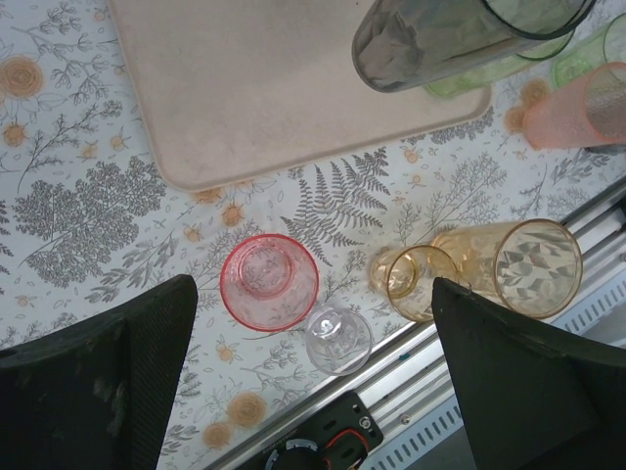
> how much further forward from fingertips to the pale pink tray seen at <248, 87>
around 29.5 centimetres
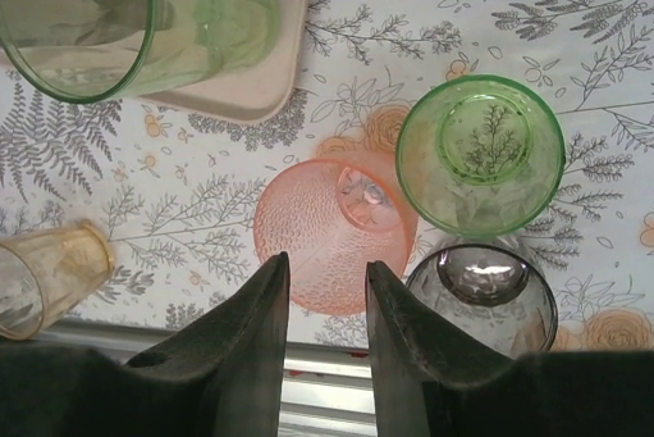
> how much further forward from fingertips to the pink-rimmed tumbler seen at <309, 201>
around 7.2 centimetres
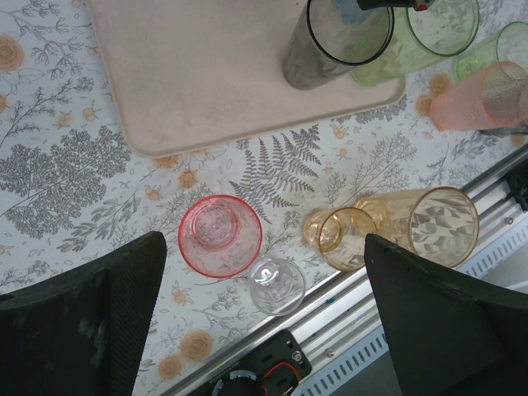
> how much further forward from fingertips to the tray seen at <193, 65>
around 29.5 centimetres
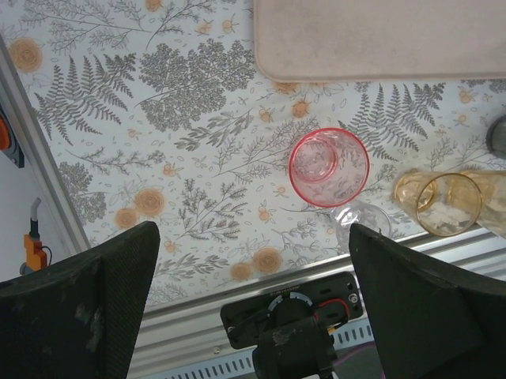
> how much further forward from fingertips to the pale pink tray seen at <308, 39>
around 30.4 centimetres
